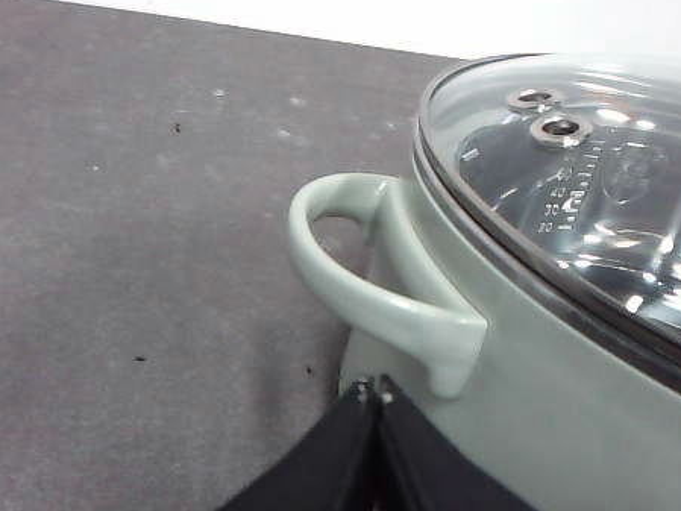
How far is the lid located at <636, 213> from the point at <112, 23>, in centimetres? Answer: 54.7 centimeters
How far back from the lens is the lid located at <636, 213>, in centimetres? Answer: 29.5 centimeters
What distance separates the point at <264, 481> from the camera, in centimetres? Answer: 9.1 centimeters
